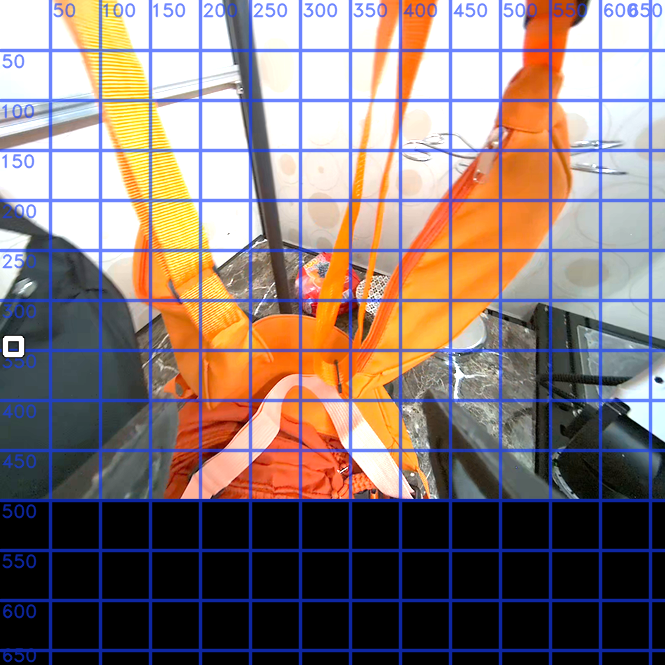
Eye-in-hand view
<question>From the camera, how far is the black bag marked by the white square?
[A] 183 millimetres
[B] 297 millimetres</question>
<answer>A</answer>
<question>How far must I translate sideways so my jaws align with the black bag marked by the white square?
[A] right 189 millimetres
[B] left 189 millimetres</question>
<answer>B</answer>
